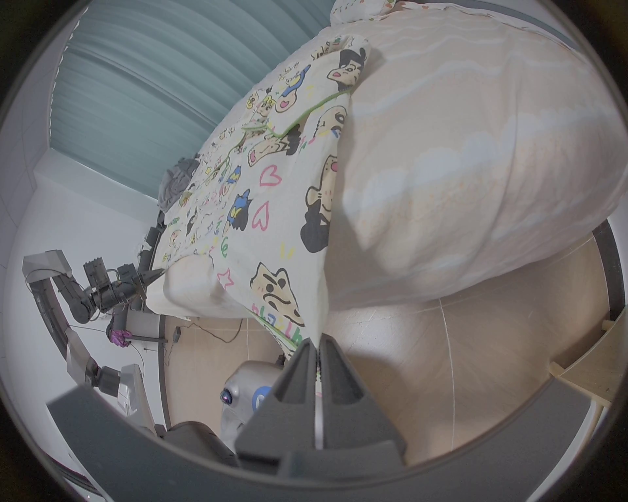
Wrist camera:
Operator: What is the depth value of point 186,336 in cm? Answer in a sentence.
Robot: The image puts point 186,336 at a depth of 125.4 cm.
Operator: Please identify which of point 411,216 and point 267,208 is nearest the camera. Answer in a sentence.
Robot: Between point 411,216 and point 267,208, the lens is nearest to point 411,216.
Operator: Verify: point 193,293 has smaller depth from the camera than point 359,285.
Robot: no
Operator: What distance is point 341,149 from the camera at in cm? Answer in a sentence.
Robot: As far as I can tell, point 341,149 is 10.7 cm from the camera.
Operator: How far does the camera sit from point 254,290 in cm? Answer in a sentence.
Robot: The distance between the lens and point 254,290 is 11.4 cm.
Operator: How far are point 193,293 and point 186,336 from each other in cm? Answer in a sentence.
Robot: A straight line from point 193,293 to point 186,336 would be 158.1 cm long.
Operator: Tell me how far it is between point 267,208 and point 341,149. Answer in cm. Answer in a sentence.
Robot: The distance of point 267,208 from point 341,149 is about 6.6 cm.
